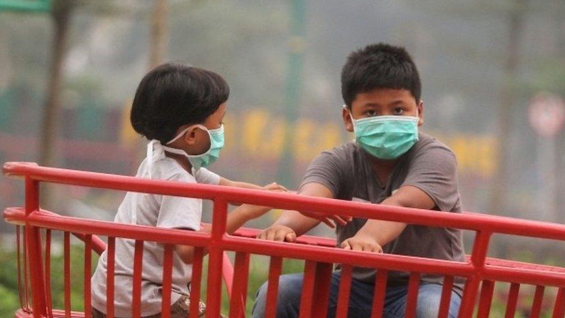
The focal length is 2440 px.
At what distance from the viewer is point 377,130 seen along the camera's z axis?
241 inches

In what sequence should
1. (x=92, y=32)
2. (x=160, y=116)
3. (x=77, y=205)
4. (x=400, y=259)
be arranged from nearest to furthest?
1. (x=400, y=259)
2. (x=160, y=116)
3. (x=77, y=205)
4. (x=92, y=32)

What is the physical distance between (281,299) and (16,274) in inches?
381

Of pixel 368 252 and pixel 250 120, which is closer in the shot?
pixel 368 252

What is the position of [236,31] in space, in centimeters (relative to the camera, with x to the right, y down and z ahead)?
(-85, -235, 4526)

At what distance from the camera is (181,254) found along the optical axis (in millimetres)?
5082

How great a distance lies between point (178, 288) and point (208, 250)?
0.66 meters

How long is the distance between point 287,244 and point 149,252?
798mm

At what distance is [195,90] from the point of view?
568cm

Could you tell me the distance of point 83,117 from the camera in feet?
145

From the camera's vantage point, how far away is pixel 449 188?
6.05 metres

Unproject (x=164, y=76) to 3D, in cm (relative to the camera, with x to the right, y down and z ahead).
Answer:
(-28, -19, 578)

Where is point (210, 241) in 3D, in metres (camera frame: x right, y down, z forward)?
(-0.14, 0.16, 4.80)

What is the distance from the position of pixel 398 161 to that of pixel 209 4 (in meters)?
39.0

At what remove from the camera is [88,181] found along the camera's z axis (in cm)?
486

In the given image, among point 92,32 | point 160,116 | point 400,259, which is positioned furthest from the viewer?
point 92,32

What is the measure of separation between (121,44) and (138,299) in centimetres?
4294

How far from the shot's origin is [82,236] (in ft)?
18.0

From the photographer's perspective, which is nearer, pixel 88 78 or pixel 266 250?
pixel 266 250

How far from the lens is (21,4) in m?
15.5

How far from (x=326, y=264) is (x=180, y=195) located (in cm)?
46

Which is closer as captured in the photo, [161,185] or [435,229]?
[161,185]

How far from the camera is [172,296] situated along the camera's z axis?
547cm
